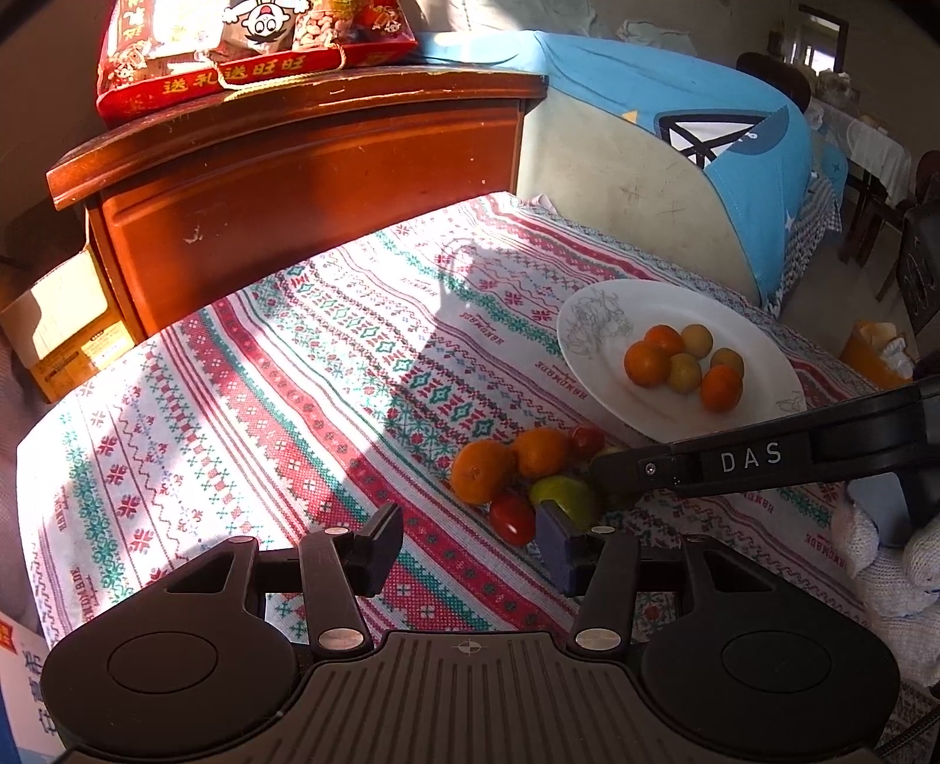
Operator: Destination is the white plate near (602, 319). Moving the tangerine near (484, 465) there: closer to the camera or farther from the camera?
Robot: Farther.
Operator: As seen in the frame, should the white plate near (602, 319) be carried up or down to reach the small red fruit near (510, 513)?
Robot: Down.
Operator: To reach the tangerine near (484, 465), which vertical direction in the picture must the white plate near (602, 319) travel?
Robot: Down.
Operator: Would a robot that picked up the white plate near (602, 319) and carried it to the small red fruit near (510, 513) need to move it farther from the camera or closer to the camera?
Robot: Closer.
Operator: Does the tangerine near (484, 465) come in narrower than 2 inches?
Robot: Yes.
